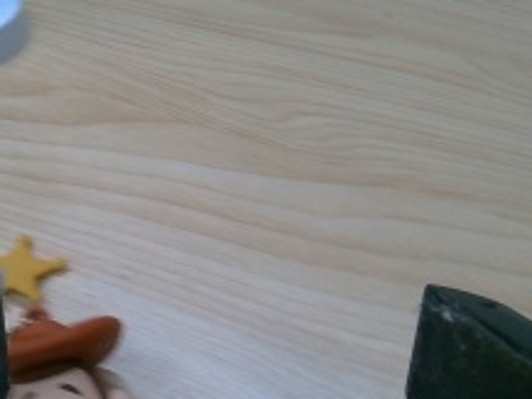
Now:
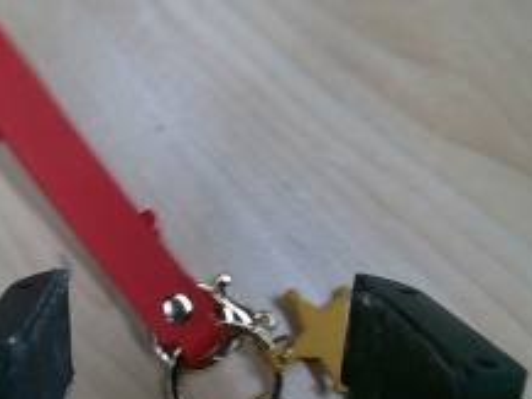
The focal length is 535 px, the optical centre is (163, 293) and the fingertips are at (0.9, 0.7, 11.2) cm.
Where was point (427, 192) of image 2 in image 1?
[70, 158]
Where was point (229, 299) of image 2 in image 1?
out of view
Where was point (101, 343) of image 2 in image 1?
out of view
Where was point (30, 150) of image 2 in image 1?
out of view
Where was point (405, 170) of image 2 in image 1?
[48, 152]
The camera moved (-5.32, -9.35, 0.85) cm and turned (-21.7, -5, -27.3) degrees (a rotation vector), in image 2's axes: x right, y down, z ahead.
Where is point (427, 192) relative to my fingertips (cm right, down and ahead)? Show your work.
In image 1: (70, 158)
Lens distortion: small
With the camera's turn undone = (70, 158) rotated by (21.7, 5, 27.3) degrees = (243, -108)
Disparity in y = -108 - 192 = -300 px
Pixels from centre = -108 - 293 = -401 px
Depth = (focal length · move down - pixels from centre · move ahead) / disparity = (535 · (-9.35) - (-401) · 0.85) / (-300) = (-5002.25 - (-340.85)) / (-300) = -4661.4 / (-300) = 15.5 cm
Right of the camera = (x - centre x) · depth / focal length = (427 - 163) · 15.5 / 535 = 7.6 cm
Down from the camera = (y - centre y) · depth / focal length = (192 - 293) · 15.5 / 535 = -2.9 cm
From the fingertips = (right, down, depth) - fingertips = (7.6, -2.9, 15.5) - (0.9, 0.7, 11.2) = (6.7, -3.6, 4.3) cm
Between the fingers? no
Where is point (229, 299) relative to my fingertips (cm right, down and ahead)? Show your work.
In image 1: out of view, so can't triangulate
Estimated depth ≈ 14.2 cm
Right of the camera = (x - centre x) · depth / focal length = (229 - 163) · 14.2 / 535 = 1.8 cm
Down from the camera = (y - centre y) · depth / focal length = (299 - 293) · 14.2 / 535 = 0.2 cm
From the fingertips = (right, down, depth) - fingertips = (1.8, 0.2, 14.2) - (0.9, 0.7, 11.2) = (0.9, -0.5, 3.0) cm
Between the fingers? no
